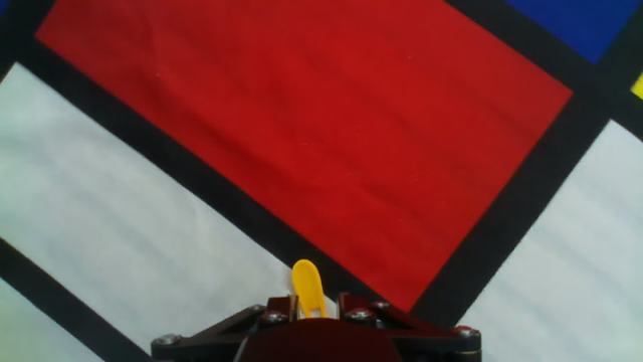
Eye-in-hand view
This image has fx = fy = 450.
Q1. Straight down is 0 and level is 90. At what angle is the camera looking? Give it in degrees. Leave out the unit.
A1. 4

